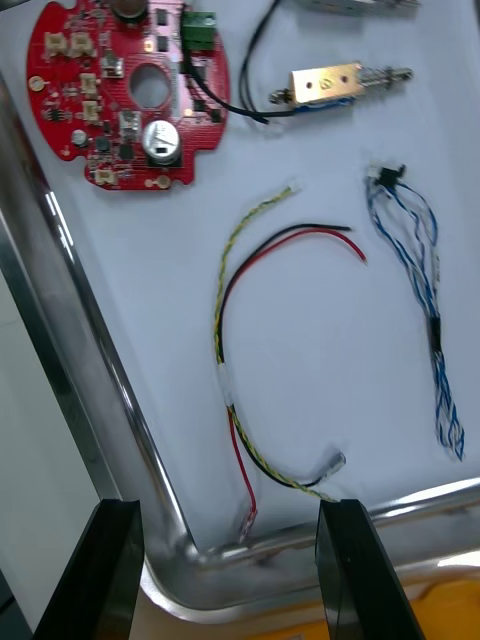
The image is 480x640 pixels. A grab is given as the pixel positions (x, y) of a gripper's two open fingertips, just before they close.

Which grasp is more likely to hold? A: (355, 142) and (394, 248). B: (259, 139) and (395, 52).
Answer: B

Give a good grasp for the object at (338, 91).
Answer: [[318, 50], [329, 134]]

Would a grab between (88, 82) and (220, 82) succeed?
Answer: No

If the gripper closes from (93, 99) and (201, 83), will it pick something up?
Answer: No

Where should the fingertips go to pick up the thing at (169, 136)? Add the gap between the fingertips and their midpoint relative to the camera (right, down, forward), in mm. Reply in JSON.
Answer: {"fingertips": [[122, 158], [201, 136]], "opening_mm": 38, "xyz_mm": [-32, -79, 180]}

